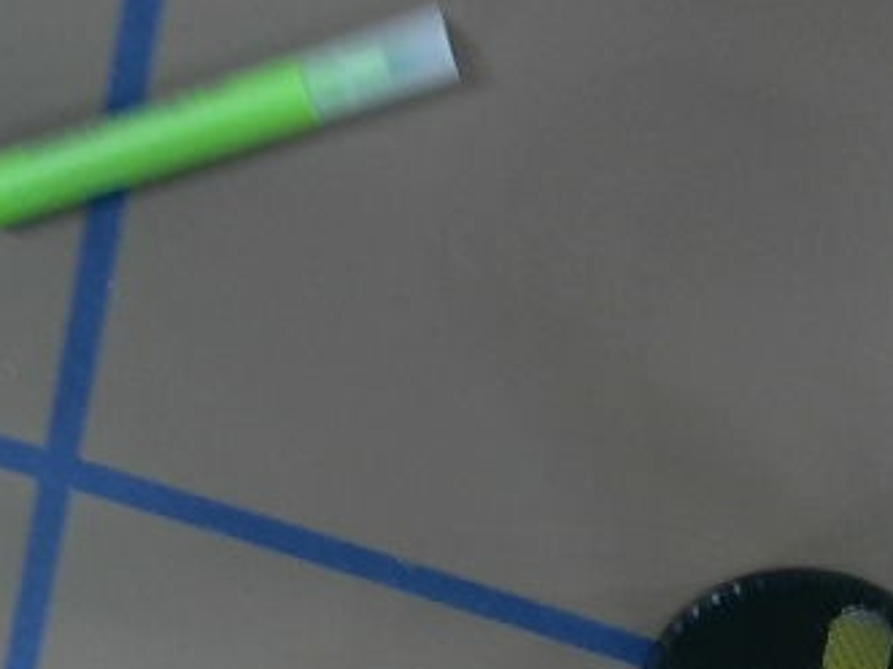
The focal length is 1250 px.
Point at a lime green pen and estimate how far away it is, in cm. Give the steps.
Position in the image: (397, 57)
Edge pixels: (190, 94), (212, 160)
Size in pixels = sqrt((212 - 190)^2 + (160 - 94)^2) = 70 px
Real size ≈ 1.7 cm
Distance from the camera = focal length * real size / size in pixels = 1250 * 1.7 / 70 = 30.4 cm
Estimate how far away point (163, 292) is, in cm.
33.4
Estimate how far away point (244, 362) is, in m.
0.338
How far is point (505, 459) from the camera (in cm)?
33.8
